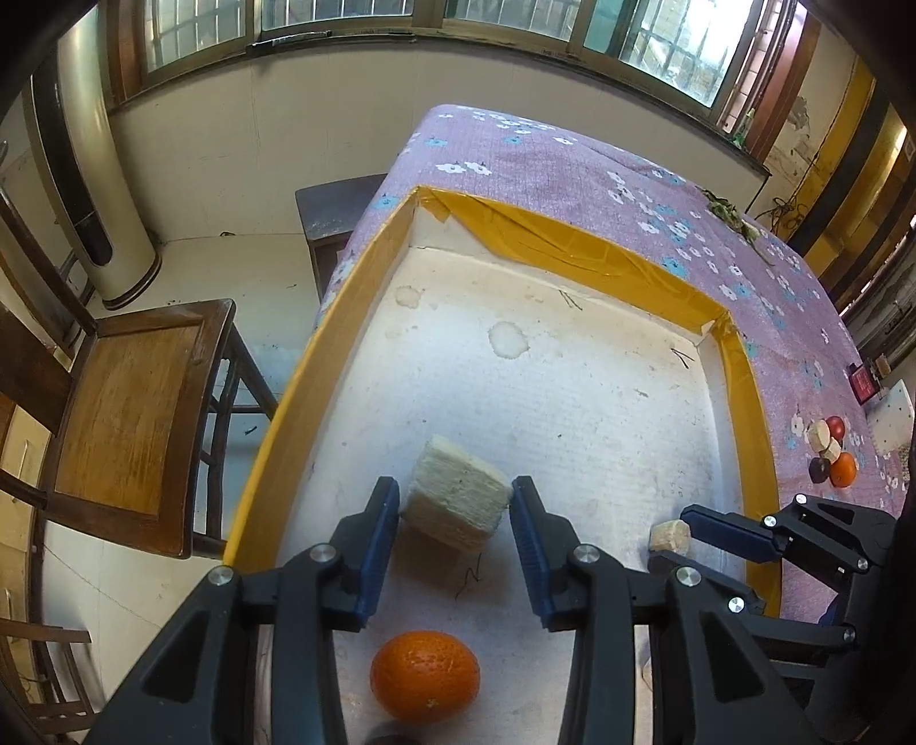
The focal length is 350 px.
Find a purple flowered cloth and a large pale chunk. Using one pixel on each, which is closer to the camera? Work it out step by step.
Purple flowered cloth: at (583, 182), depth ≈ 31.2 cm
Large pale chunk: at (456, 495), depth ≈ 10.9 cm
Compare the depths: 10.9 < 31.2
Closer: large pale chunk
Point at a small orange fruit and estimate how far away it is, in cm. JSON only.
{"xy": [424, 676], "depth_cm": 7.8}
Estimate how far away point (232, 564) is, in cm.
7.3
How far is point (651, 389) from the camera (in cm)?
18.5
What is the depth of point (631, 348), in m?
0.198
